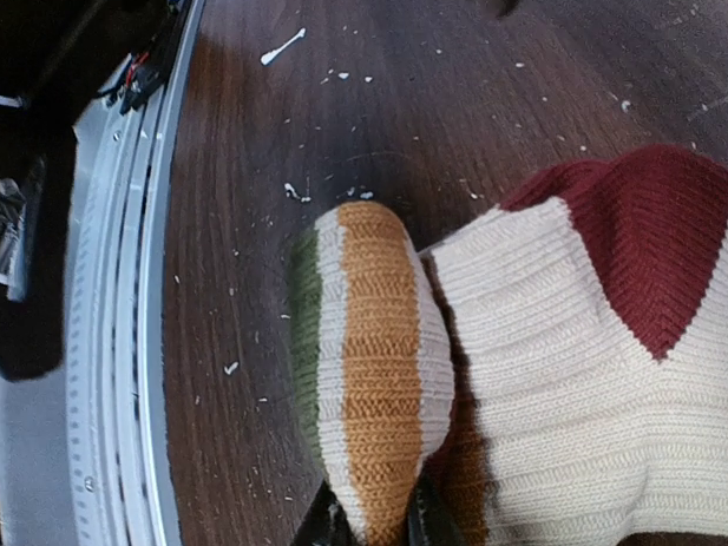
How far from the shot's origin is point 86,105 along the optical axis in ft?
0.302

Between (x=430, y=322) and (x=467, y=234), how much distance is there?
0.96 inches

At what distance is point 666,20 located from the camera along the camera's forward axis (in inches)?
3.60

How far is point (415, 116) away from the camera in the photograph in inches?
5.31

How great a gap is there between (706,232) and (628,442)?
0.048 m

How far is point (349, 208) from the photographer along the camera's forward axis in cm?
9.1

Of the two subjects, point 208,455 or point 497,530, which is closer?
point 497,530

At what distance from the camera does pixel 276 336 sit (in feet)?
0.464

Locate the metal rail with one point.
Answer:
(120, 347)

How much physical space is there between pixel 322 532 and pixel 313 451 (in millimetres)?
18

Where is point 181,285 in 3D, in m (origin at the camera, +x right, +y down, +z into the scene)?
(-0.090, 0.006, 0.183)

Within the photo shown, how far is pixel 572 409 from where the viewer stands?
0.075m

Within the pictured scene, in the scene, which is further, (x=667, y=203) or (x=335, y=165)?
(x=335, y=165)

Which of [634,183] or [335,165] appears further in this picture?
[335,165]

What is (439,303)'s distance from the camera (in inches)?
3.72

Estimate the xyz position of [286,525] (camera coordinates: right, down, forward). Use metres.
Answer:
(-0.028, 0.088, 0.119)

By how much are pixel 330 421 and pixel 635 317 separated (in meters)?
0.068

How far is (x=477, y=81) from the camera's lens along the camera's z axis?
125 mm
